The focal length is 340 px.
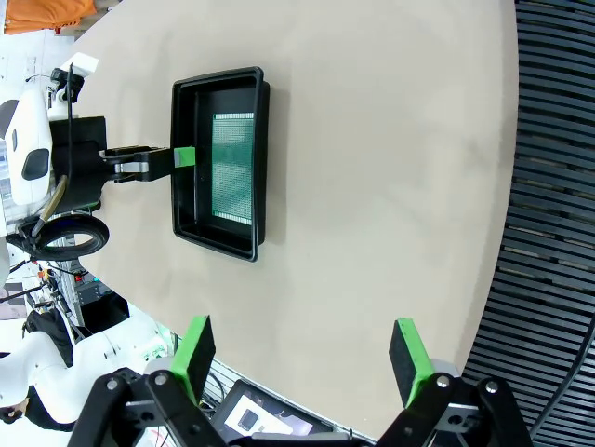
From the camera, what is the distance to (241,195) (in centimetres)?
35.7

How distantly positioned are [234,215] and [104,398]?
29.8cm

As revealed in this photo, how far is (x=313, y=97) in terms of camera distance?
282 millimetres

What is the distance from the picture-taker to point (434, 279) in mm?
255

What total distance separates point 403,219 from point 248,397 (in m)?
0.551

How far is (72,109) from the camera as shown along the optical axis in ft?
2.079

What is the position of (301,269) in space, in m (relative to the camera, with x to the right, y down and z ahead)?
(0.005, 0.037, 0.334)

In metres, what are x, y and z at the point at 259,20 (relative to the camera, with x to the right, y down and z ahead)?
(-0.038, -0.219, 0.294)

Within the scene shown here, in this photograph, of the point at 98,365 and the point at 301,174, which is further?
the point at 98,365

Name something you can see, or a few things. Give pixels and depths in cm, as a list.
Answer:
- tray (191, 178): 38.8 cm

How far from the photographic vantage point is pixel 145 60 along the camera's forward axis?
42.1 cm

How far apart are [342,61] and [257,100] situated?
8.2 centimetres

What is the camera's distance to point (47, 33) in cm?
210.6

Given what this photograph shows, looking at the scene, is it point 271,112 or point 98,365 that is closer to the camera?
point 271,112

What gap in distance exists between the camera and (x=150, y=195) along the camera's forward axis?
0.476 metres

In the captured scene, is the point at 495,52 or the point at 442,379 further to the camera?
the point at 495,52

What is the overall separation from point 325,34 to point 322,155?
111mm

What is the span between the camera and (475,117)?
20.9 cm
